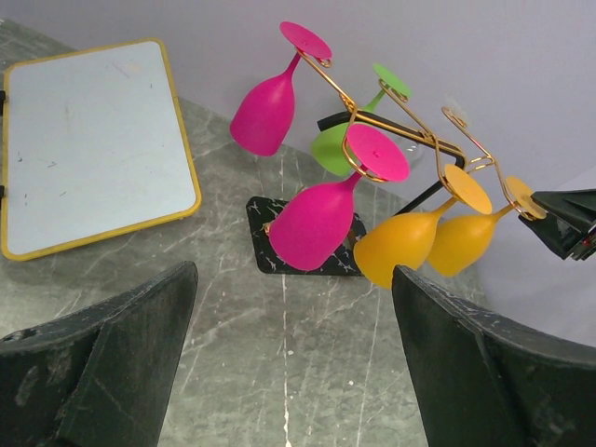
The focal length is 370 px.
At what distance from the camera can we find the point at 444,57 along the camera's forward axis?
2.104 ft

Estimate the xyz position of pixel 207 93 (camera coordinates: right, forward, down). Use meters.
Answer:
(-0.171, 0.692, -0.252)

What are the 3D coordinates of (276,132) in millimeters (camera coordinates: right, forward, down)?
(-30, 520, -133)

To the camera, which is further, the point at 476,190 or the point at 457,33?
the point at 457,33

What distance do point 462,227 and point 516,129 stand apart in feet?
1.180

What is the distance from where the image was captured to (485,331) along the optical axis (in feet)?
0.269

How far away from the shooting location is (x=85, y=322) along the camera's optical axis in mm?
86

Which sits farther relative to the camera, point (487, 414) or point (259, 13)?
point (259, 13)

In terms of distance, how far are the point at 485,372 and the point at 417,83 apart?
0.701 meters

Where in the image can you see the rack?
(400, 112)

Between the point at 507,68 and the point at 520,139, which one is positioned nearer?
the point at 507,68

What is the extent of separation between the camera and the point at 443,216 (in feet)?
3.342

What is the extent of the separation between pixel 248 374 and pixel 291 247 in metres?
0.186

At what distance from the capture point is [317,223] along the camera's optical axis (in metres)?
0.399

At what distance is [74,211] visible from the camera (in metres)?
0.395

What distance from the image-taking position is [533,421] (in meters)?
0.065

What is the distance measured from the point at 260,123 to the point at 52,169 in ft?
0.855

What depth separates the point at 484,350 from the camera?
0.264 ft
